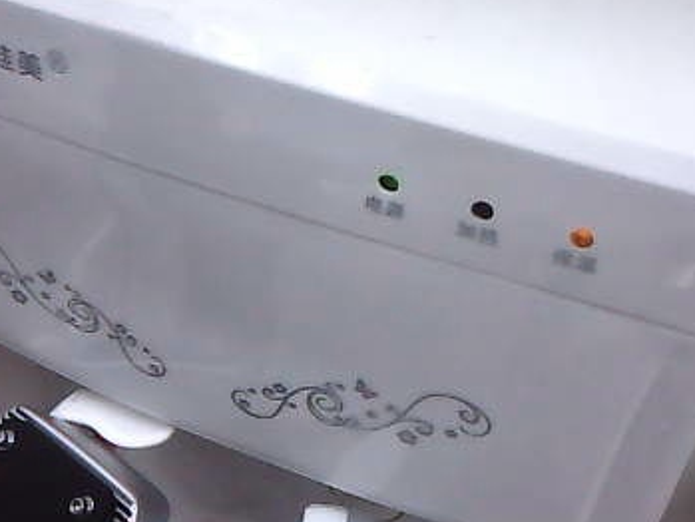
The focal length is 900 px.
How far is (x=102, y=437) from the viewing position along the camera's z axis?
1.076 ft

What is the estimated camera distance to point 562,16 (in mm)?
236

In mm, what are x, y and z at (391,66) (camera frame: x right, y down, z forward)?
(11, -47, 215)

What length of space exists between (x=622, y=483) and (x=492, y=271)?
7.6 cm

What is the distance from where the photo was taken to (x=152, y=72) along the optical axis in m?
0.231

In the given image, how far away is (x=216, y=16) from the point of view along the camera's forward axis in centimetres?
22.8

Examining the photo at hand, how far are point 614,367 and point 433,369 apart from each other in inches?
1.96

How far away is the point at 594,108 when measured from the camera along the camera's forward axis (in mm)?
206

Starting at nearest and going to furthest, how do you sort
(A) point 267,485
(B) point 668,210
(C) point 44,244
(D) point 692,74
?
(B) point 668,210, (D) point 692,74, (C) point 44,244, (A) point 267,485

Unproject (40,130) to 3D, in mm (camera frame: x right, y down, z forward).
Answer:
(-88, -38, 261)

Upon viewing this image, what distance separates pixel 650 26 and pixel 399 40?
0.224ft

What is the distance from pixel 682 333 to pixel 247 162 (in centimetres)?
11.5

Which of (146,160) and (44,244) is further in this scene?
(44,244)

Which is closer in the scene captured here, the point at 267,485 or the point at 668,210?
the point at 668,210

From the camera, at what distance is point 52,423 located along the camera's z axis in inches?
11.79

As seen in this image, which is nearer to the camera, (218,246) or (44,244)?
(218,246)

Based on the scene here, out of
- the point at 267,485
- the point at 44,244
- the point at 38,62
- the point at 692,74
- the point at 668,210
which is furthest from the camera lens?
the point at 267,485

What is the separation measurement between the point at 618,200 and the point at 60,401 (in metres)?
0.266

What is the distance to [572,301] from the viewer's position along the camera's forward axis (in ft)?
0.722

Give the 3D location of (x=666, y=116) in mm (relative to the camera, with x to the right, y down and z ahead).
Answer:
(73, -33, 204)

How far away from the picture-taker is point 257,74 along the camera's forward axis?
218mm

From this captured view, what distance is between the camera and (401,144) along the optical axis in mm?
212

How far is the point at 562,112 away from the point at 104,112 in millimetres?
122
